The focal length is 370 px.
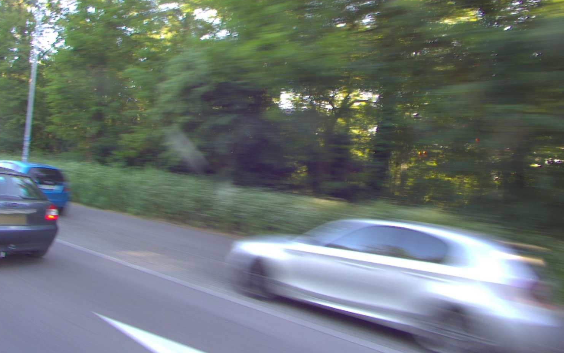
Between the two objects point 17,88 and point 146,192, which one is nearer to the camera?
point 146,192

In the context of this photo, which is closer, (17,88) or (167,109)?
(167,109)

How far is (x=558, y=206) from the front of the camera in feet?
27.7

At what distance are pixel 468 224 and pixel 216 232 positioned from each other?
689 cm

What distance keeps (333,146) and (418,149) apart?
15.7ft

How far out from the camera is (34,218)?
192 inches

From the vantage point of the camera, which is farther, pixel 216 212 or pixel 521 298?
pixel 216 212

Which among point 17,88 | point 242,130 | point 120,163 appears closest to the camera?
point 242,130

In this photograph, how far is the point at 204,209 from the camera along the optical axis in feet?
39.3

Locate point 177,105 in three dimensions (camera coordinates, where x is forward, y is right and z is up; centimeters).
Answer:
(1228, -345, 223)

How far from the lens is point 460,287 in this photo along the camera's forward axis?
13.5 feet

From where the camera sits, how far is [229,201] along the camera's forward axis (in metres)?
11.3

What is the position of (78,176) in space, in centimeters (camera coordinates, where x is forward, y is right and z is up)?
(1549, -859, 1)

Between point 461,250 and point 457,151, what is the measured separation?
5.53 m

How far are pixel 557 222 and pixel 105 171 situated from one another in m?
15.3

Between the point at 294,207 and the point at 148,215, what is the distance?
5416 mm

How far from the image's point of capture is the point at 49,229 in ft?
16.5

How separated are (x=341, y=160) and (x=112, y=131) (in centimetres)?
1461

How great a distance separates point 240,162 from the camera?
12670 millimetres

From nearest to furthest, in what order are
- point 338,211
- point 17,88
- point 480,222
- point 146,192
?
point 480,222
point 338,211
point 146,192
point 17,88

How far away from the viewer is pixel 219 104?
12.5 m

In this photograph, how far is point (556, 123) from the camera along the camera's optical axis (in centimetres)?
589

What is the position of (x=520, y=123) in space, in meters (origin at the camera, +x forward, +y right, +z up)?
(6.13, 3.77, 0.80)
